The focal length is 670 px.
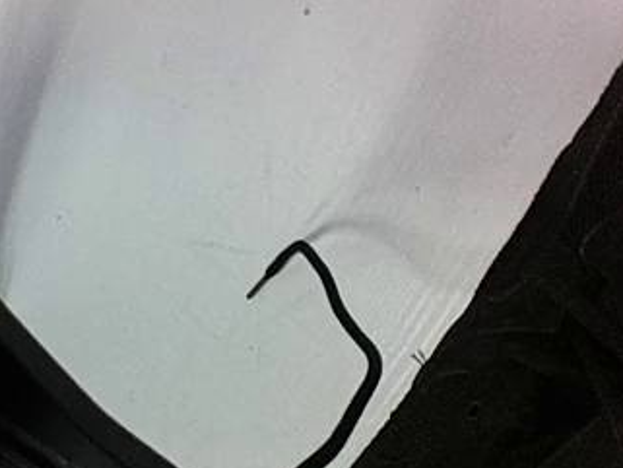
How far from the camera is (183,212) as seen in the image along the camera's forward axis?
0.333 m

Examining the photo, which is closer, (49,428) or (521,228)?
(49,428)

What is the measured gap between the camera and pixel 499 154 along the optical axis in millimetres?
223

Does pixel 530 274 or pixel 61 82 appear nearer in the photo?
pixel 530 274

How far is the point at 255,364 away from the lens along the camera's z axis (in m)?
0.299

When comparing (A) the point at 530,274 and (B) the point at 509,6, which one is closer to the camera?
(A) the point at 530,274

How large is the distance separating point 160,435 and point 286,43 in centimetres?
21.4

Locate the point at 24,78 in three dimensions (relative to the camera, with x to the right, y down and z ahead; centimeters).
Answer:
(-21.2, -12.1, 46.2)

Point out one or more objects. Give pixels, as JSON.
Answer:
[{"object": "thin black lace", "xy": [373, 366]}]

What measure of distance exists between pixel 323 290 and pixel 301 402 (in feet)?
0.163

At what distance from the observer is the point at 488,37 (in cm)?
22.4

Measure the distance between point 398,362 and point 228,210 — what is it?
0.112 meters

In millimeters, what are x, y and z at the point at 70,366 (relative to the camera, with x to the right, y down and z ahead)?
(-156, 86, 410)

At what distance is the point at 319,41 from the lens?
0.275 metres

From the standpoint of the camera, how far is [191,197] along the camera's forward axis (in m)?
0.328

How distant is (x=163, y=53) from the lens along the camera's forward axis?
34.4cm

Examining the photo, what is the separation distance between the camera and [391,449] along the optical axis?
15.4cm
